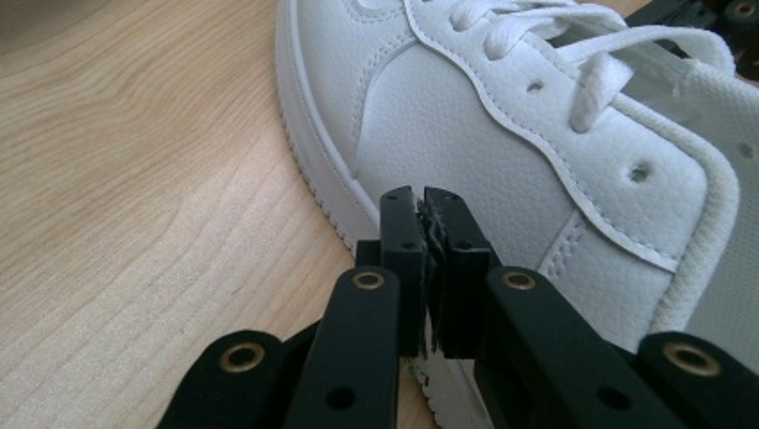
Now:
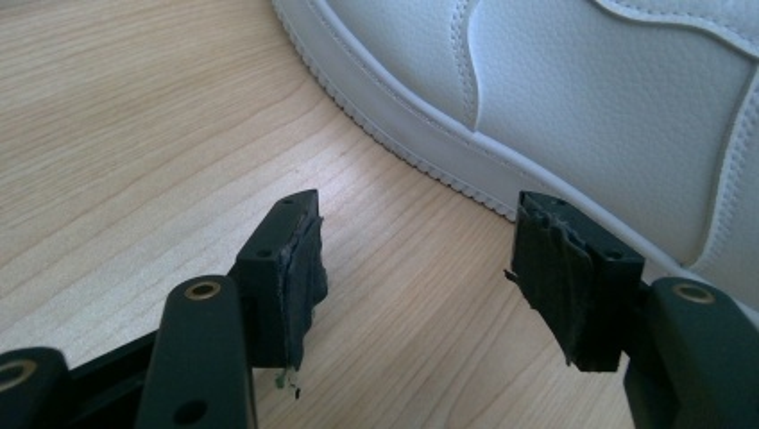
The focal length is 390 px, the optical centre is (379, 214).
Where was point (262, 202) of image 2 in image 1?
[146, 385]
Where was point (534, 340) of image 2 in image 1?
out of view
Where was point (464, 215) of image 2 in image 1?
hidden
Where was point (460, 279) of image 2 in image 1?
hidden
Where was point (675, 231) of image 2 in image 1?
hidden
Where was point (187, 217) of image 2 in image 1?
out of view
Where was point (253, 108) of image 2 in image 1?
[117, 264]
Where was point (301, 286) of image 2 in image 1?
on the gripper
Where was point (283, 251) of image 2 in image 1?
on the gripper
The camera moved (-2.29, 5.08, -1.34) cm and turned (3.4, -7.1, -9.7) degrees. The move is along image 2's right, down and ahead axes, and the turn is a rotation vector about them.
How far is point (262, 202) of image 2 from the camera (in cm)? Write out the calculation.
In image 1: (146, 385)
Lens distortion: small
Corrected for the turn = (146, 385) rotated by (-3.4, 7.1, 9.7) degrees = (177, 364)
Parallax in y = 364 - 202 = 162 px
Pixels from centre = 364 - 214 = 150 px
Depth = (focal length * move down - pixels from centre * move ahead) / parallax = (390 * 5.08 - 150 * (-1.34)) / 162 = (1981.2 - (-201)) / 162 = 2182.2 / 162 = 13.5 cm
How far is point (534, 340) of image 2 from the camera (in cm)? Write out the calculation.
In image 1: out of view, so can't triangulate
Estimated depth: about 14.2 cm
